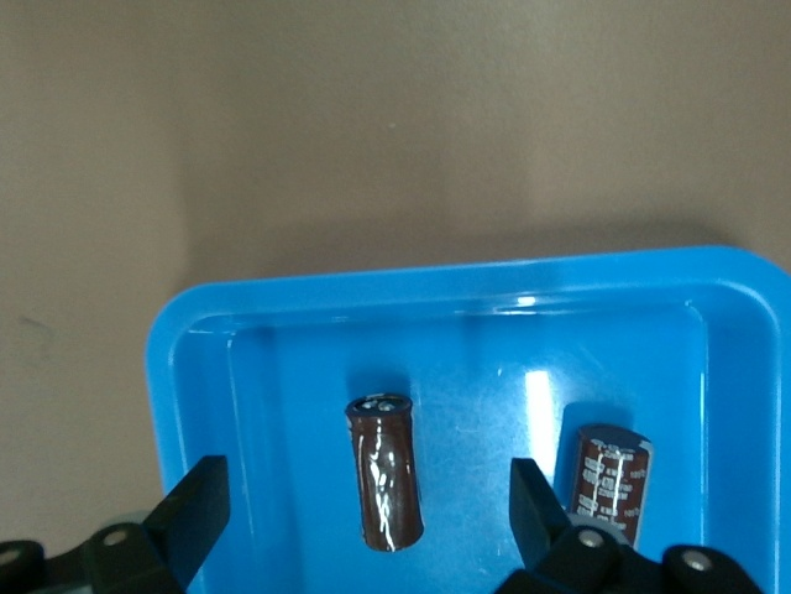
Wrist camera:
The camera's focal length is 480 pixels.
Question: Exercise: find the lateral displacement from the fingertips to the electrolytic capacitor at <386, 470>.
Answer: right: 0.5 cm

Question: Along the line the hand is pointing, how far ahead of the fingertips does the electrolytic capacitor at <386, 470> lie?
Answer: 3.6 cm

